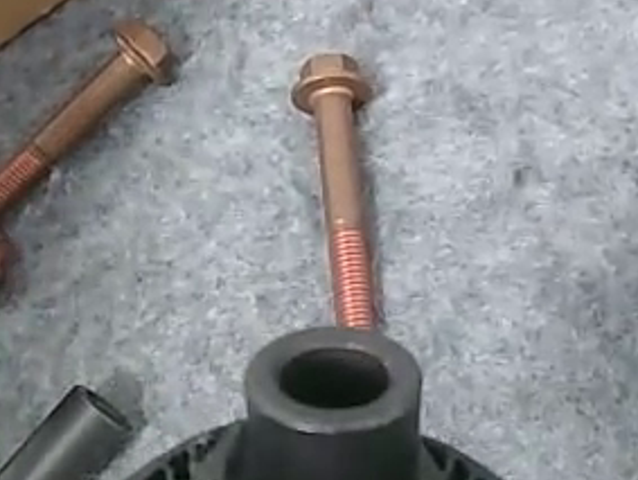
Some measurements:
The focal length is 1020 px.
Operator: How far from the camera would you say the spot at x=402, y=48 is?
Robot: 268 mm
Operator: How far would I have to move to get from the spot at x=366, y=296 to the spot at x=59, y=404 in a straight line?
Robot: 77 mm
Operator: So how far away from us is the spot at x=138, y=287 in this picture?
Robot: 266 mm
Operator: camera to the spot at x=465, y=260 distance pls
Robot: 239 mm
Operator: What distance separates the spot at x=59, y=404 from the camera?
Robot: 243 mm
